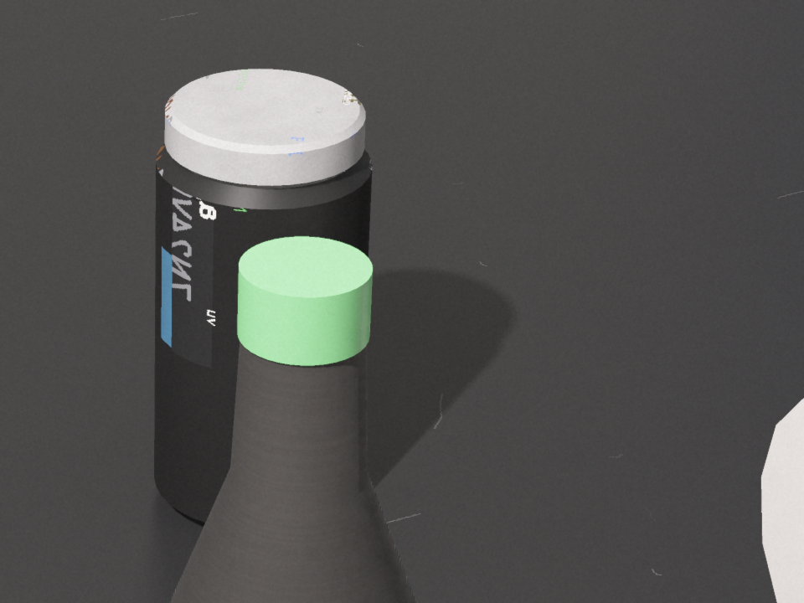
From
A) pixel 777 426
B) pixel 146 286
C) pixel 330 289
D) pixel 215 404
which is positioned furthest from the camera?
pixel 146 286

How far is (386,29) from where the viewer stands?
137.4cm

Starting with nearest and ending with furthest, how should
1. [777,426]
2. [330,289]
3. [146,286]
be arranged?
[330,289], [777,426], [146,286]

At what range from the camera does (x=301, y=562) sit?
65.4 cm

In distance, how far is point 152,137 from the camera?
4.108ft

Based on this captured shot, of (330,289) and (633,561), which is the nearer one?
(330,289)

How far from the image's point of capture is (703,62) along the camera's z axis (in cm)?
135.5

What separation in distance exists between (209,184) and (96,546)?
13.5 centimetres

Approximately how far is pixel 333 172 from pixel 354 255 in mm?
269

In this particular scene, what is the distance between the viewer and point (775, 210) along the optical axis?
1.215 metres

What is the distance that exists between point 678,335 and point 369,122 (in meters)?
0.225

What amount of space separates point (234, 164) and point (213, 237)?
0.026 meters

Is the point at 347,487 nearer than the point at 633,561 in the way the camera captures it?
Yes

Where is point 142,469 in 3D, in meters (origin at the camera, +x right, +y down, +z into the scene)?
(-0.091, 0.059, 1.005)

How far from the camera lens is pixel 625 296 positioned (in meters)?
1.138

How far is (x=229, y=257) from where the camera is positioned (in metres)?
0.916

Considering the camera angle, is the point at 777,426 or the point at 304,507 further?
the point at 777,426

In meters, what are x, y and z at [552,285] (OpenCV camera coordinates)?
(0.060, -0.007, 1.145)

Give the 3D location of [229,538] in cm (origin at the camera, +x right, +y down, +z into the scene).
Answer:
(-4.0, 5.5, 66.0)

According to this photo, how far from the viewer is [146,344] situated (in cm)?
108.6

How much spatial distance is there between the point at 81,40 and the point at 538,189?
0.830ft

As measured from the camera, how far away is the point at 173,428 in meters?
0.959
